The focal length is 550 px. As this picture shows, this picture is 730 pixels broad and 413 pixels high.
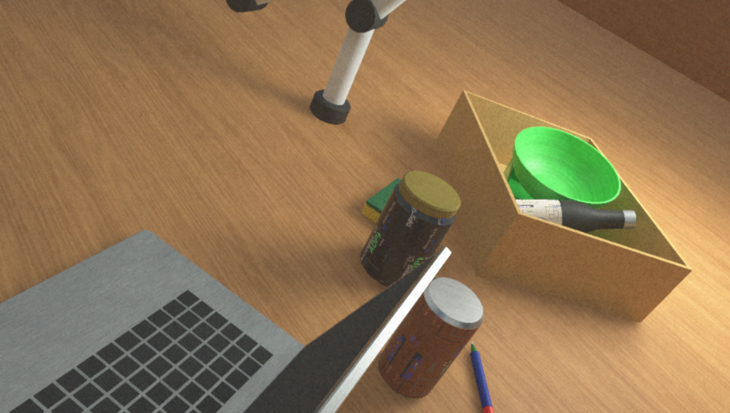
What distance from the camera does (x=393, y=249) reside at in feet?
2.195

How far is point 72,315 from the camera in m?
0.490

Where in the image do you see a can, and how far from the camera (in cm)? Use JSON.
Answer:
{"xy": [430, 337], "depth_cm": 52.6}

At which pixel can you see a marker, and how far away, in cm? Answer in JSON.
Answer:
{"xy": [480, 380], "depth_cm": 62.5}

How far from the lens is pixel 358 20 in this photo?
90.0cm

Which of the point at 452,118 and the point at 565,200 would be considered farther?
the point at 452,118

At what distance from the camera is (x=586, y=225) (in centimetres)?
85.0

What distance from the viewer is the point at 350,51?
937 mm

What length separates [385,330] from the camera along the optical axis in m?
0.347

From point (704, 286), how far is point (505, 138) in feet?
1.579

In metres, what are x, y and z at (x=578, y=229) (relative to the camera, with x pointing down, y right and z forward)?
(0.035, 0.328, 0.848)

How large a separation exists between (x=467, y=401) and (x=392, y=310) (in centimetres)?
28.8

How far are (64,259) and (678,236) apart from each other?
1211 mm

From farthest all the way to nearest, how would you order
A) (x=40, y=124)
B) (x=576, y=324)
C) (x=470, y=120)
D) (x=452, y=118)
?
(x=452, y=118) > (x=470, y=120) > (x=576, y=324) > (x=40, y=124)

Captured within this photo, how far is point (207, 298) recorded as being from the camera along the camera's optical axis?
22.14 inches

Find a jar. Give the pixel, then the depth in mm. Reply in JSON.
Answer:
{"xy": [410, 226], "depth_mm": 647}

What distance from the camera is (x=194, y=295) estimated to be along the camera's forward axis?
1.833 ft

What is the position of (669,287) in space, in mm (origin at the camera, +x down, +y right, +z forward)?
(123, 460, 833)

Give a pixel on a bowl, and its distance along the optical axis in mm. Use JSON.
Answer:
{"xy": [563, 168], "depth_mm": 1032}

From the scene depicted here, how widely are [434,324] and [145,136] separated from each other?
0.485m

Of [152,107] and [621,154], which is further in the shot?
[621,154]
